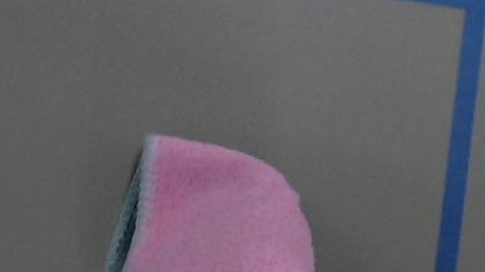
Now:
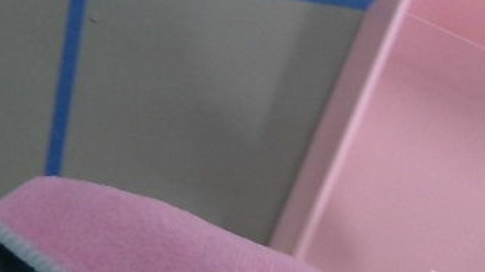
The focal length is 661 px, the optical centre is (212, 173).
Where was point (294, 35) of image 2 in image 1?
out of view
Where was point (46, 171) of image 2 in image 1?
out of view
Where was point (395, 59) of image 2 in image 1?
out of view
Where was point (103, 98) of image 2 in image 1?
out of view
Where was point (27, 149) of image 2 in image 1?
[407, 268]
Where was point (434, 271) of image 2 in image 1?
out of view
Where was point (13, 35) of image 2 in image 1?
[387, 108]
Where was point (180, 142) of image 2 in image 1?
out of view
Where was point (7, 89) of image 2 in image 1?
[380, 185]
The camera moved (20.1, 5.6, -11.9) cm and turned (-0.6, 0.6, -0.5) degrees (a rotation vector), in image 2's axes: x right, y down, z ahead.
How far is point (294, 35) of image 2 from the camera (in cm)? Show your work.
Same point in image 1: out of view, so can't triangulate
Estimated depth ≈ 43.8 cm
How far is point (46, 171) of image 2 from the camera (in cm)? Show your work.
Same point in image 1: out of view, so can't triangulate
Estimated depth ≈ 42.0 cm
